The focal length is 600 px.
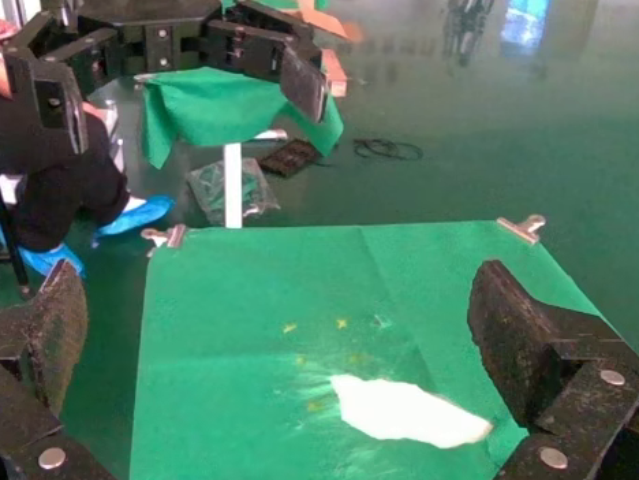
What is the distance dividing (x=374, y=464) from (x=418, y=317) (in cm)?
24.5

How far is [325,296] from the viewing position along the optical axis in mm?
830

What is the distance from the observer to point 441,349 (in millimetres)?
766

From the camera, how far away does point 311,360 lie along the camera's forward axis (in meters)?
0.728

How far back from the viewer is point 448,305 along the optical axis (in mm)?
837

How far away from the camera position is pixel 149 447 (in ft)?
1.963

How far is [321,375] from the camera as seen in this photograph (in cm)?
71.0

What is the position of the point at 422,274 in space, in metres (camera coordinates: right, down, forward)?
(0.145, 0.050, 0.892)

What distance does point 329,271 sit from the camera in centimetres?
87.9

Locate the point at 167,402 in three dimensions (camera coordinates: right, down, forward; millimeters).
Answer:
(-171, 183, 651)

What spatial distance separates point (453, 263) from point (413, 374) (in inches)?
9.76

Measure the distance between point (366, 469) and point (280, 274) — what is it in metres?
0.334

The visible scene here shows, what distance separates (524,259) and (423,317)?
22.7 centimetres

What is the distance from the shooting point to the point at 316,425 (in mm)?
643

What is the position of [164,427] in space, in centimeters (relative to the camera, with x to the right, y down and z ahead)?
(-16.7, 20.1, 62.2)

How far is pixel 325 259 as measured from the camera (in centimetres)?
90.5

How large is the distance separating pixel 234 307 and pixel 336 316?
13.7 cm
